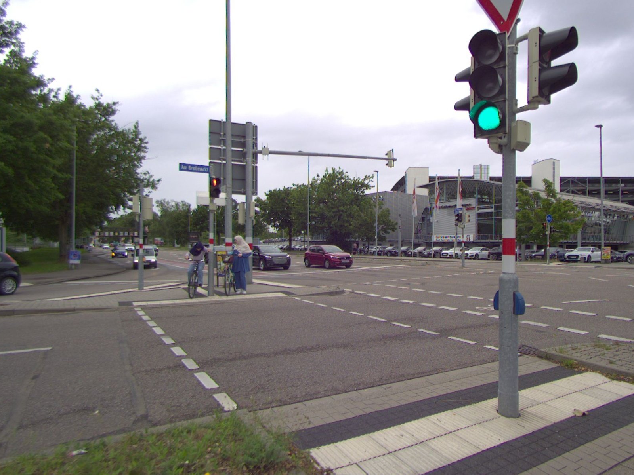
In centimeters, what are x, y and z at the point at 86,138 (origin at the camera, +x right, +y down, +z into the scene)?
(-1707, -707, 3033)

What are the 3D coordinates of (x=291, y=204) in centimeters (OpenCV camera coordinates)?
(-364, -469, 5799)

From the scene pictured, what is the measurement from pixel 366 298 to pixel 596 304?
5.39 meters

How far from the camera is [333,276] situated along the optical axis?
1678 cm

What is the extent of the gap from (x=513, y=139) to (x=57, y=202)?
38.5 metres

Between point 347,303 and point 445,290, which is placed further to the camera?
point 445,290

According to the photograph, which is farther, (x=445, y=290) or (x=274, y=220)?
(x=274, y=220)

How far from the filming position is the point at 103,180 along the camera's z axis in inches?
1246

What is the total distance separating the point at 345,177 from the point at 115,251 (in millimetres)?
34958

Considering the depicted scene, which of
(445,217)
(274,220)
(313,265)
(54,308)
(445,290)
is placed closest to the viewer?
(54,308)

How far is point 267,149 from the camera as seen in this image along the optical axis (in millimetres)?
16576

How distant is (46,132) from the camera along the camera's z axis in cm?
2196

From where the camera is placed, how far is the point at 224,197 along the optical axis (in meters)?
14.2

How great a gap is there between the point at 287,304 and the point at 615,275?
14.5 meters

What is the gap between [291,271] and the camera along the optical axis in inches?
799

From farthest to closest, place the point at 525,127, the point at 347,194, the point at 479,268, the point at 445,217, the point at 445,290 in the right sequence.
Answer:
the point at 445,217, the point at 347,194, the point at 479,268, the point at 445,290, the point at 525,127

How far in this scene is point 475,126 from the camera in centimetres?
316

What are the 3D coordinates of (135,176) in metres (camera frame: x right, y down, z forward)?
(-14.91, -4.83, 33.32)

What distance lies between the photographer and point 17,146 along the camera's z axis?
801 inches

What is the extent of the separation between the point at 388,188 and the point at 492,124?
75389 millimetres

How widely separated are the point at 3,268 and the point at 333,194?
46.7 m

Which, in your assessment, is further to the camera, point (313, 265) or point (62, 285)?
point (313, 265)

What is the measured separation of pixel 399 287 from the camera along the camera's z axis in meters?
12.2
